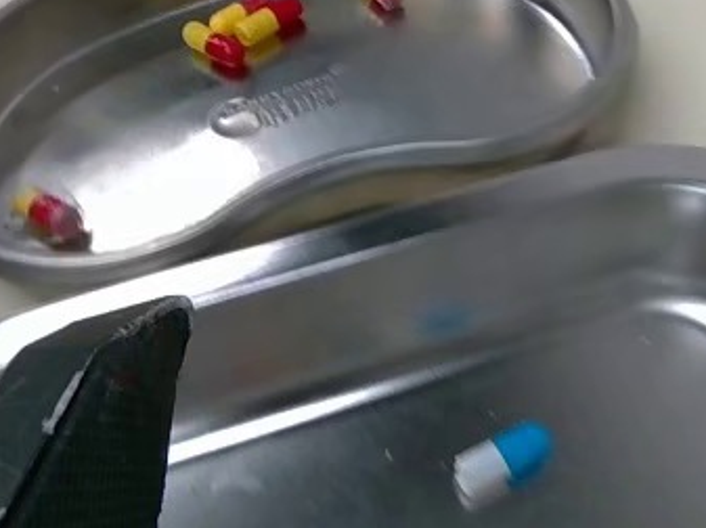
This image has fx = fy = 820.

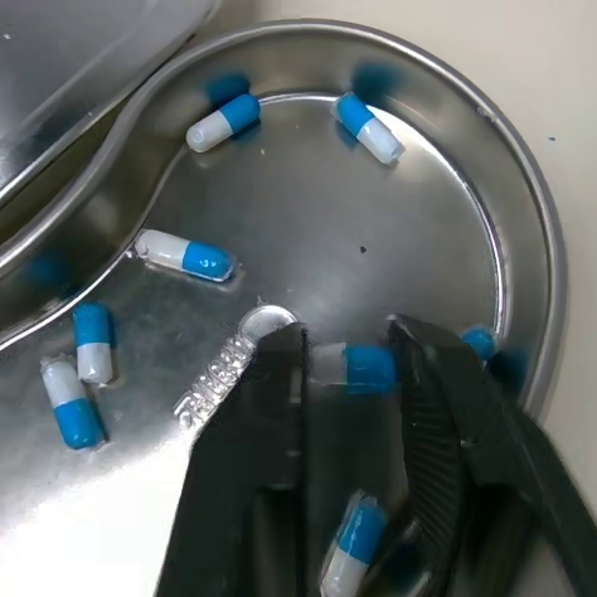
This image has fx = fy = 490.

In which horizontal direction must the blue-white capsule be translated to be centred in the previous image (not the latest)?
left
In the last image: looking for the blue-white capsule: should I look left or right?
left
